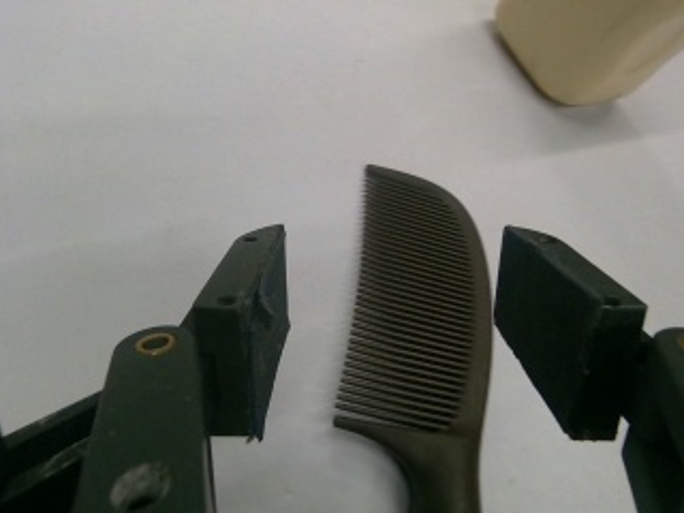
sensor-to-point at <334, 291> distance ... 16 centimeters
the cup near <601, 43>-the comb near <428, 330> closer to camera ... The comb
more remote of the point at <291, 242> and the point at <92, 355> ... The point at <291, 242>
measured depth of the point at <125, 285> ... 13 centimeters
